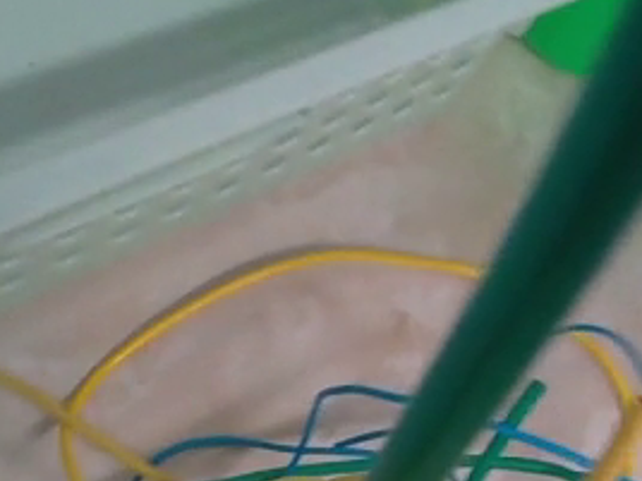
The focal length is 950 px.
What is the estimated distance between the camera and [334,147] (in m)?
0.270

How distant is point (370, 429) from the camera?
25.3 cm

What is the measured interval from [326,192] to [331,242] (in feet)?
0.053

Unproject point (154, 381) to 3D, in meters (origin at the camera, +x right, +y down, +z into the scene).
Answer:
(-0.043, 0.036, 0.244)

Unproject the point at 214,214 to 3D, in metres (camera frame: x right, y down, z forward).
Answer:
(-0.030, -0.008, 0.265)

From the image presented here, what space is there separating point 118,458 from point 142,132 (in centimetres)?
9.3

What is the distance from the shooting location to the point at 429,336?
269 mm

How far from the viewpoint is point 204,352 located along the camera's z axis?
251 millimetres

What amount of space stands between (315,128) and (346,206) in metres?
0.043

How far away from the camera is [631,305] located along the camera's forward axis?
29.0 cm

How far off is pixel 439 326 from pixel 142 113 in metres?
0.105

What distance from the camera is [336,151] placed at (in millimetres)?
275

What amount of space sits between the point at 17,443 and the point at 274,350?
69 mm

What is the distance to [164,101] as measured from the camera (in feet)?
0.908

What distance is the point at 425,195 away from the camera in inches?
11.33

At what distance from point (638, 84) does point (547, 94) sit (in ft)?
0.957

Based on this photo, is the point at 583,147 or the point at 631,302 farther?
the point at 631,302

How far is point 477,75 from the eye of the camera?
0.313 meters

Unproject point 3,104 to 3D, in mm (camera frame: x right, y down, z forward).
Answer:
(-89, -39, 264)
